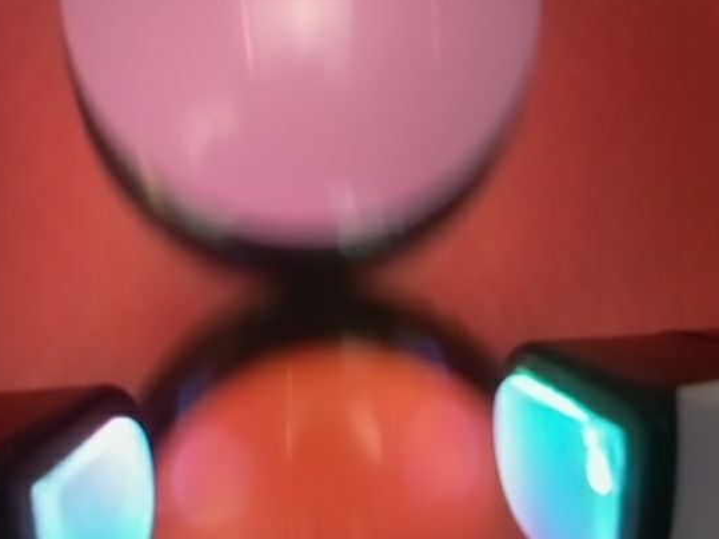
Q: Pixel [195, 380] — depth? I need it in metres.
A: The depth is 0.090 metres.
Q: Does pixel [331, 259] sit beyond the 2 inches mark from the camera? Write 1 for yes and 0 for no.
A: 1
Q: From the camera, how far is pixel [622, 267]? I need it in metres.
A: Somewhere near 0.110 metres.
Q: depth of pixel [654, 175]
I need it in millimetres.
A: 110 millimetres.
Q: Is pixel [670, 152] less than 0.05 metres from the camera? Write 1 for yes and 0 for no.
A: 0
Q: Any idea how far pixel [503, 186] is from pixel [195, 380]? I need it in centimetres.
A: Somewhere around 8.0 centimetres.
